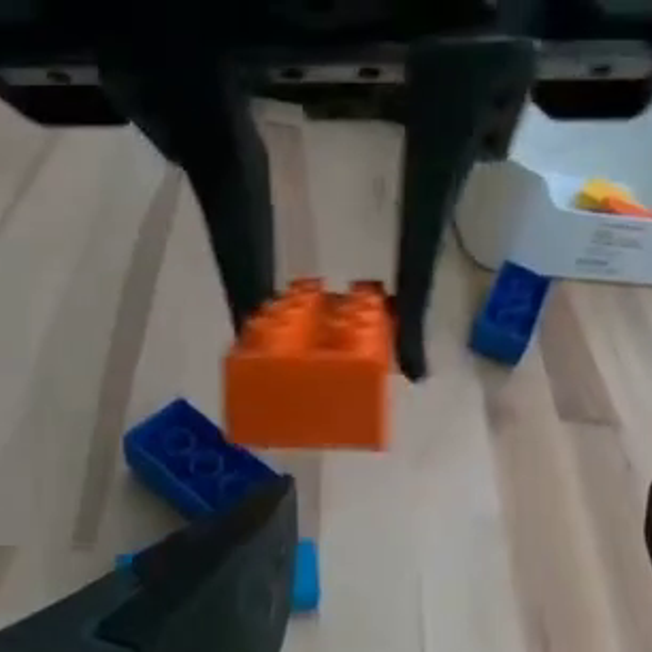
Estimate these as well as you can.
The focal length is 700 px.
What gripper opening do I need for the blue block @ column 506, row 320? The physical width of the blue block @ column 506, row 320 comes out to 30 mm.
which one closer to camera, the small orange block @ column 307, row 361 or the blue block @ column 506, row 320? In the comparison between the small orange block @ column 307, row 361 and the blue block @ column 506, row 320, the closer to the camera is the small orange block.
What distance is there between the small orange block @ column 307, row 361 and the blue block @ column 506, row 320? Measured point to point, the small orange block @ column 307, row 361 and the blue block @ column 506, row 320 are 271 mm apart.
